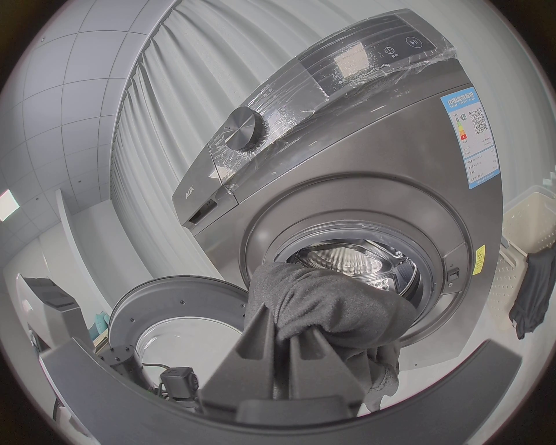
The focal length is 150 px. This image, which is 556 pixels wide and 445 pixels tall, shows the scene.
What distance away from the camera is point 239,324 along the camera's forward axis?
300 mm

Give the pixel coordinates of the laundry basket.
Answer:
(535,222)

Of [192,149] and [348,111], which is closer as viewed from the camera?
[348,111]

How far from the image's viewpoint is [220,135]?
213mm

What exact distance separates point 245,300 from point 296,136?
0.33m

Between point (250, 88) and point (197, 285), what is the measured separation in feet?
2.93

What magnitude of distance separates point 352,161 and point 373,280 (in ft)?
1.73

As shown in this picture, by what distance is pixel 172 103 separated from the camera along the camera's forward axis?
2.644 ft

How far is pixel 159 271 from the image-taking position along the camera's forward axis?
219.9cm

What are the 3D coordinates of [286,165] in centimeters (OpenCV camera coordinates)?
(1.0, -7.3, 18.8)

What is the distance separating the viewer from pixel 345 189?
0.18 meters

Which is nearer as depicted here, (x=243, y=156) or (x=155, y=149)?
(x=243, y=156)

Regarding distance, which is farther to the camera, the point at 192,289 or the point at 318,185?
the point at 192,289

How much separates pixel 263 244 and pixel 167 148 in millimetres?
1301

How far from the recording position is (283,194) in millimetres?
215

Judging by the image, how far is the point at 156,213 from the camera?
145.2 cm

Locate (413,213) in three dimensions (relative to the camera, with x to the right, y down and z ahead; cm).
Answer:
(17.1, -1.1, 15.1)

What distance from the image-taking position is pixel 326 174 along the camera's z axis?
17.5cm
